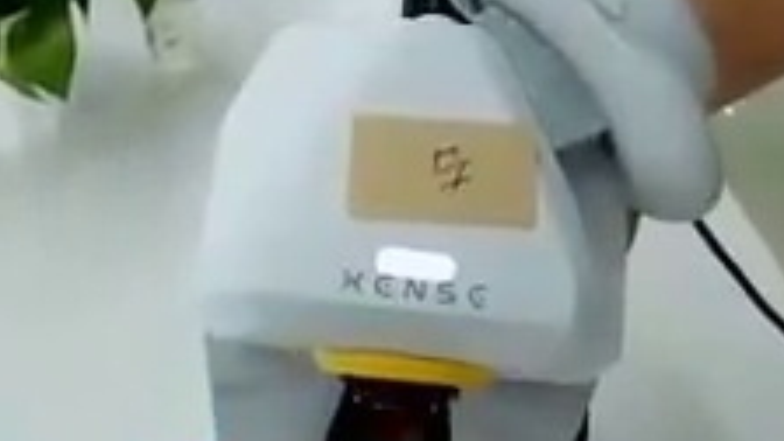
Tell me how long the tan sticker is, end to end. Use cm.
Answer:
2.5cm
